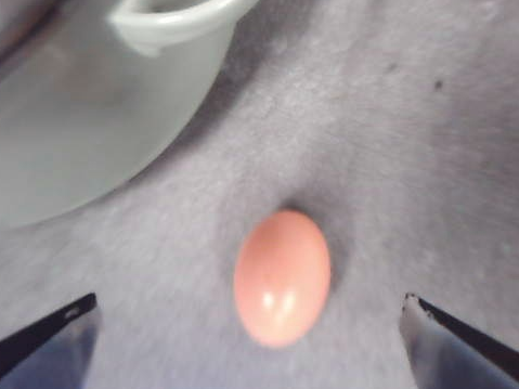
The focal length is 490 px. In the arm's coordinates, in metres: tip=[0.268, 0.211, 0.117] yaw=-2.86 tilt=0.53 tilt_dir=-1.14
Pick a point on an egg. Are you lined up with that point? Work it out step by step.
Egg: pixel (283, 262)
Spot straight below the gripper: (270, 297)
Error right in the picture ~ 0.008 m
Error up in the picture ~ 0.016 m
Picture right, in the arm's axes = (cos(yaw), sin(yaw)) = (cos(-2.86), sin(-2.86)) = (-0.961, -0.278)
Picture up, in the arm's axes = (-sin(yaw), cos(yaw)) = (0.278, -0.961)
Move = error right * picture right + error up * picture up = 0.008 * (-0.961, -0.278) + 0.016 * (0.278, -0.961) = (-0.003, -0.018) m
Target = tip + move = (0.268, 0.211) + (-0.003, -0.018) = (0.265, 0.193) m
Distance to move = sqrt((-0.003)**2 + (-0.018)**2) = 0.018 m
Lined up (within 0.02 m)? 0.018 < 0.02, so yes
